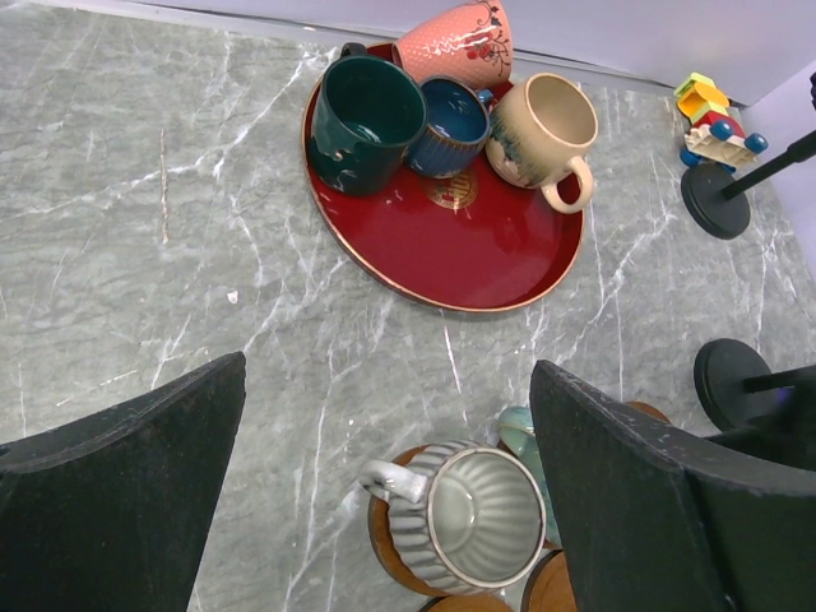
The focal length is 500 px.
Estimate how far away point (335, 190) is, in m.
0.45
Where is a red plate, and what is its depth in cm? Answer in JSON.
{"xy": [472, 242], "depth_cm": 49.0}
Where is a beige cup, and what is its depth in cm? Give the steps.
Location: (542, 128)
Edges: (523, 186), (579, 90)
Span in the image = sqrt((579 - 523)^2 + (186 - 90)^2) = 111 px
Physical span: about 10.8 cm
Distance = focal length * physical span / span in the image = 500 * 10.8 / 111 = 48.6 cm
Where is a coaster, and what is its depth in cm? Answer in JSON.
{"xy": [386, 553], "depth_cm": 36.1}
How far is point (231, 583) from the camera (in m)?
0.33
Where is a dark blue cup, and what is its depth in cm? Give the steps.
Location: (460, 117)
Edges: (441, 178), (460, 83)
Span in the image = sqrt((460 - 441)^2 + (178 - 83)^2) = 97 px
Physical span: about 9.0 cm
Distance = focal length * physical span / span in the image = 500 * 9.0 / 97 = 46.4 cm
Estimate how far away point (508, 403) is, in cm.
45.1
